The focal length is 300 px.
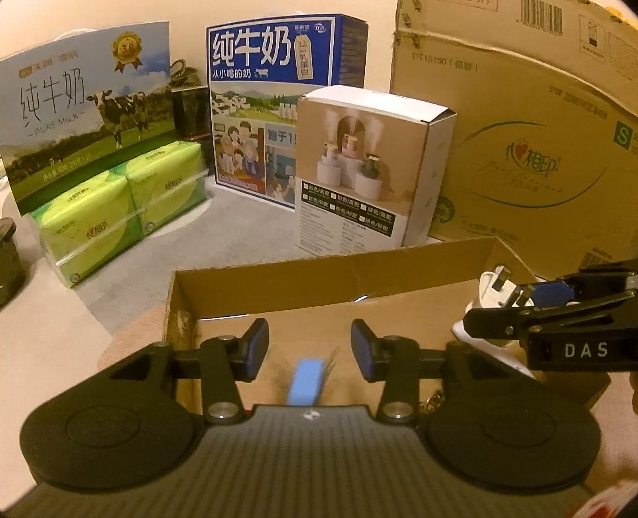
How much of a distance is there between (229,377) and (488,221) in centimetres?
37.3

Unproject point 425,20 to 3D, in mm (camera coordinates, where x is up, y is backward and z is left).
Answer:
(269, -248, -132)

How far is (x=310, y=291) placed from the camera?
267 millimetres

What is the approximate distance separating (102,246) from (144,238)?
0.068 meters

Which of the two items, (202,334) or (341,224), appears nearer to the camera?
(202,334)

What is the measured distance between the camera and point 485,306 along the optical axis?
0.529 feet

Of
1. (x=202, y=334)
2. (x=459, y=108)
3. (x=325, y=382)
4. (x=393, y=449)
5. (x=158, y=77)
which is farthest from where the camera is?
(x=158, y=77)

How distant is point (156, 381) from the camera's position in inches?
2.68

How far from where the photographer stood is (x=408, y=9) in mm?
250

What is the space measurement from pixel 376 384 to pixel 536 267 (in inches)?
11.50

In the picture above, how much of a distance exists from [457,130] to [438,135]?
0.315 ft

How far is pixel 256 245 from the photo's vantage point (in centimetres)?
36.1

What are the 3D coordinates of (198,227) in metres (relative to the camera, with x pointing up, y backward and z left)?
(0.033, -0.385, 0.154)

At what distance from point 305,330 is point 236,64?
35.4 centimetres

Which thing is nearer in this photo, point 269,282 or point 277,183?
point 269,282

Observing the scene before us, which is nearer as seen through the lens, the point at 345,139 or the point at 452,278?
the point at 345,139

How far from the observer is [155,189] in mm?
348

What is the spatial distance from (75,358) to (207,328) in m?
0.144

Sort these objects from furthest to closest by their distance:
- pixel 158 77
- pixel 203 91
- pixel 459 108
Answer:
pixel 203 91, pixel 158 77, pixel 459 108

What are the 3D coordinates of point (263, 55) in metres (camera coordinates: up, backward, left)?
(0.252, -0.318, 0.061)

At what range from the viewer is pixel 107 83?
0.267m

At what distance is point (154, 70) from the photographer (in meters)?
0.317

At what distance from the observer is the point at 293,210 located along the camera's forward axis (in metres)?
0.427
